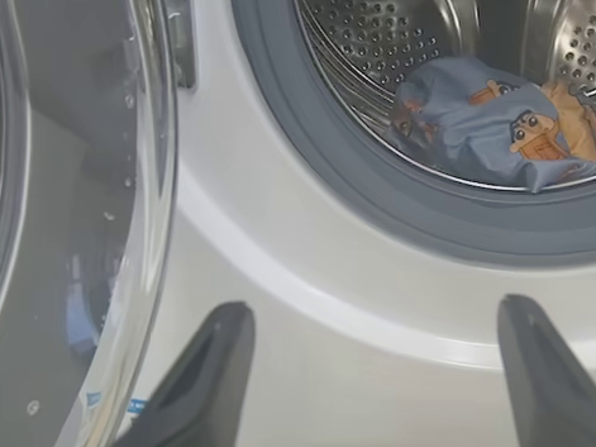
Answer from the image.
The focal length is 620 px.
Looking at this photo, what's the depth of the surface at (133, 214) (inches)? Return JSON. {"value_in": 7.7}
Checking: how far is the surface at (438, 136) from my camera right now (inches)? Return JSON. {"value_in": 18.2}
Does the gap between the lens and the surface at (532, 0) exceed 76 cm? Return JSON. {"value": false}
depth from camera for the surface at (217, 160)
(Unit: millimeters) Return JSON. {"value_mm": 369}
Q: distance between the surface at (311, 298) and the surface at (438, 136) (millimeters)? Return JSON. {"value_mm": 160}
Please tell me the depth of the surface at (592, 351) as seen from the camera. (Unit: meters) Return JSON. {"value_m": 0.394}
